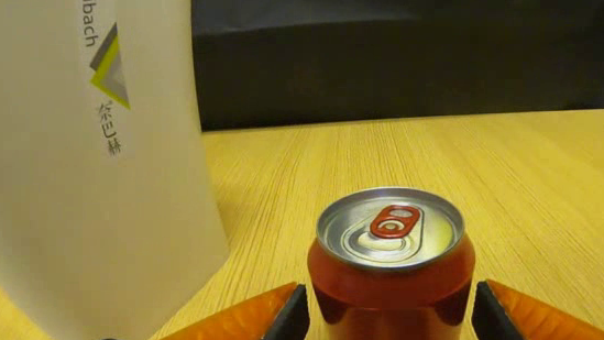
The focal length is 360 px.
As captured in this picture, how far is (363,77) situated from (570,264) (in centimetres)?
41.5

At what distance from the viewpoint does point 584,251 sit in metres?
0.196

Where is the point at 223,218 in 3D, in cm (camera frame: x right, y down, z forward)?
(-8.1, 5.5, 35.1)

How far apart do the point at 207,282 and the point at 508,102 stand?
1.772ft

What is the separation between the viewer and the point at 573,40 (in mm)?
418

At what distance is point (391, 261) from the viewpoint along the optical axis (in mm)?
103

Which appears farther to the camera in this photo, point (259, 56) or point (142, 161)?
point (259, 56)

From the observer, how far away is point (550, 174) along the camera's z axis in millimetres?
309

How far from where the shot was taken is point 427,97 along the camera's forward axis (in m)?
0.522

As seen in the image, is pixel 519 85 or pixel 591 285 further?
pixel 519 85

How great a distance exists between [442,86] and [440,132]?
9.8 centimetres

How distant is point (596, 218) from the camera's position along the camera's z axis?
0.223m

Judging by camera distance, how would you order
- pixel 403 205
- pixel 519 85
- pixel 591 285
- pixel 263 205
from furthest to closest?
pixel 519 85 > pixel 263 205 > pixel 591 285 > pixel 403 205

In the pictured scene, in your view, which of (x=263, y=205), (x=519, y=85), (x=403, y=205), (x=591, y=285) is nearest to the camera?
(x=403, y=205)

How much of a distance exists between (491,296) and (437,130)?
40.9 cm

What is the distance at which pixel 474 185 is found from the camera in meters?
0.322

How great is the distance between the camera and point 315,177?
404mm

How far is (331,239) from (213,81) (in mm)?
486

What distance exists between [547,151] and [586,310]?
0.284 meters

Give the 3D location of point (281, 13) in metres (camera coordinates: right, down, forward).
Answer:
(-0.042, -0.250, 0.460)

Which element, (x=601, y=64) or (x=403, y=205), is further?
(x=601, y=64)

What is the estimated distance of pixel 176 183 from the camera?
0.237 meters

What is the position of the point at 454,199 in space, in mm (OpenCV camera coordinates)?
(142, 33, 306)
